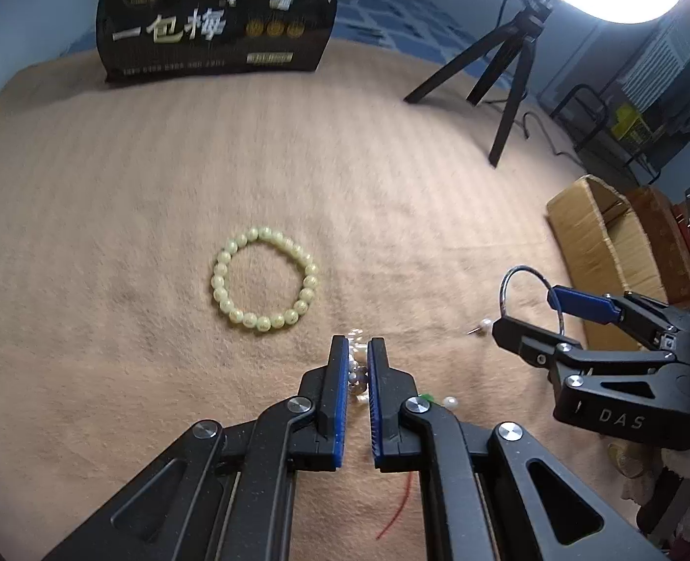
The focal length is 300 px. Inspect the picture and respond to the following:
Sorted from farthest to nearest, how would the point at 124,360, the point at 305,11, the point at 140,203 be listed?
the point at 305,11 > the point at 140,203 > the point at 124,360

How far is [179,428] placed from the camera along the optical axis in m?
0.119

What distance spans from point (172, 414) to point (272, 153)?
180 mm

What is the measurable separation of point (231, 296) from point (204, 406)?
0.060 m

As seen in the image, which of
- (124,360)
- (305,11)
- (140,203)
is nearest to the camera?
(124,360)

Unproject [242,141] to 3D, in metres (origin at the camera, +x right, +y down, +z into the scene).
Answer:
(-0.077, -0.103, 0.199)

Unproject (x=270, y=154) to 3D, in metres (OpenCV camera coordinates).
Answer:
(-0.054, -0.091, 0.201)

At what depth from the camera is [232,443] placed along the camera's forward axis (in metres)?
0.069

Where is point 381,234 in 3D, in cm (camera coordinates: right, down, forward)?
(2.4, -3.0, 19.7)

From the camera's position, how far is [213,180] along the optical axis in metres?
0.179

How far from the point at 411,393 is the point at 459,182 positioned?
218mm

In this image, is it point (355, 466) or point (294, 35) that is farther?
point (294, 35)

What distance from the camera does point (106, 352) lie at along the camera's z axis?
0.120 m

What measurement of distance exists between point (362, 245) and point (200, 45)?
0.790 ft

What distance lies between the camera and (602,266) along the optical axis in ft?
0.635

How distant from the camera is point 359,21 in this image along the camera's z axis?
42.5 cm

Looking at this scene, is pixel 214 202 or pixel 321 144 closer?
pixel 214 202

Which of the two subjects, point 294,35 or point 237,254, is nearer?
point 237,254

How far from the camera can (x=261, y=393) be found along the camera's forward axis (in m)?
0.139

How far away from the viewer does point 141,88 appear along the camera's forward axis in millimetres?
195

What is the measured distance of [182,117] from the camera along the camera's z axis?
19.4 centimetres

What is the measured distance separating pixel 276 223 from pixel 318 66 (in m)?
0.222

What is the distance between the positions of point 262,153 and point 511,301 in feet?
0.710
